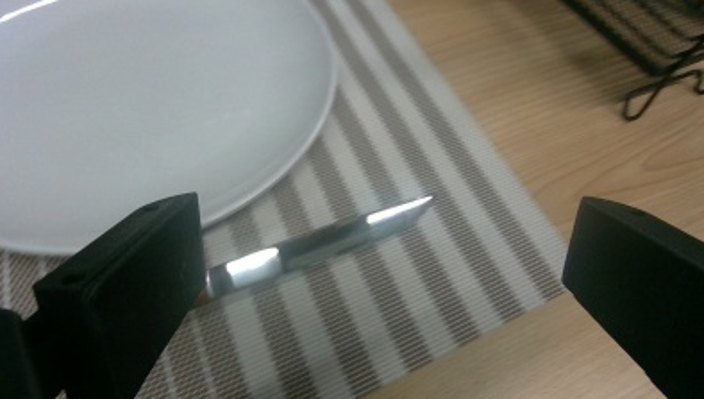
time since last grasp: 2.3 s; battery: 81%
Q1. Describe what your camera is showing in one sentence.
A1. A knife lies beside a pale plate on a striped placemat, on a wooden surface, with dark gripper fingers at the lower edges and part of a black wire object at the top right.

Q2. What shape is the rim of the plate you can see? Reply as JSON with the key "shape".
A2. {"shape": "curved"}

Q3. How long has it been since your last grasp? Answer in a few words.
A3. 2.3 s

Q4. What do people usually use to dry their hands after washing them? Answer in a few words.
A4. A towel

Q5. Looking at this photo, is the surface at (124, 285) or the surface at (393, 272) farther from where the picture was taken?
A5. the surface at (393, 272)

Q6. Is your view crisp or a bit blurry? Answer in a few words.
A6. A bit blurry

Q7. Say the depth of the surface at (381, 344).
A7. approx. 15.3 cm

